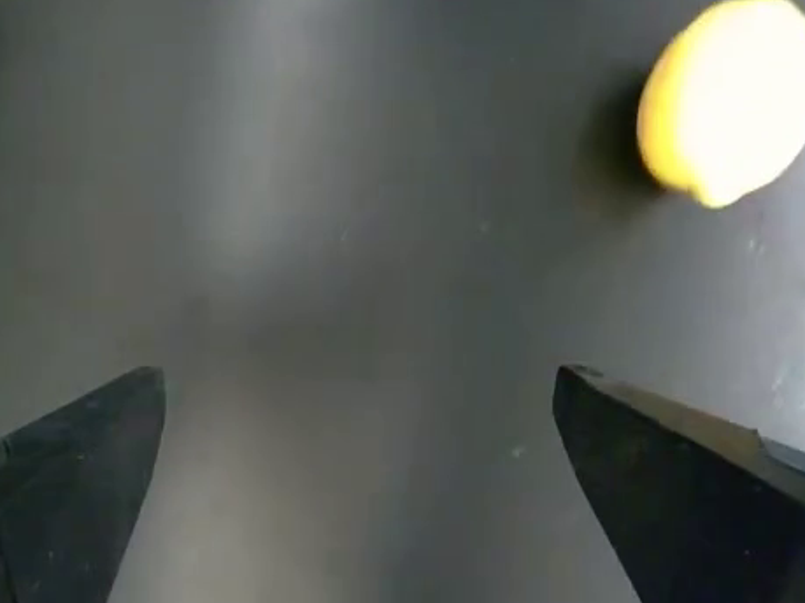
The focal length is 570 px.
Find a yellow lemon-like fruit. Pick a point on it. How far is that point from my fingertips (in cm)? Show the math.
Where the fingertips would meet: at (374, 402), depth ≈ 10.9 cm
Yellow lemon-like fruit: at (732, 99), depth ≈ 23.2 cm
Forward = object depth − fingertip depth = 23.2 − 10.9 = 12.3 cm
Right of the fingertips ≈ 16.0 cm
Down from the fingertips ≈ -10.3 cm
Straight-line distance = √(forward² + right² + down²) = √(12.3² + 16.0² + (-10.3)²) = 22.7 cm
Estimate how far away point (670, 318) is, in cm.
28.6
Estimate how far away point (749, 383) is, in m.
0.289
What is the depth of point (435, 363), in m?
0.277
